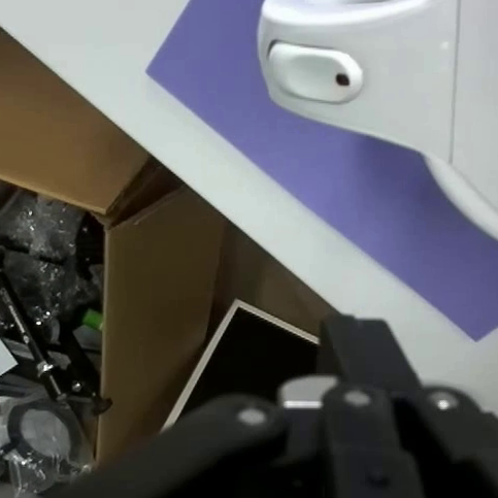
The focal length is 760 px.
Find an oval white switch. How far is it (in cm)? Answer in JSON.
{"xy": [314, 72], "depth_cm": 23.1}
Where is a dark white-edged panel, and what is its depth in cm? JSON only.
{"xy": [250, 360], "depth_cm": 125.6}
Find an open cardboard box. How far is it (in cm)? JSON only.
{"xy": [167, 323], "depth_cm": 108.9}
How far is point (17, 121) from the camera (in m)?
0.931
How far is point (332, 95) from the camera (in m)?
0.230
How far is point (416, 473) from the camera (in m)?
0.100
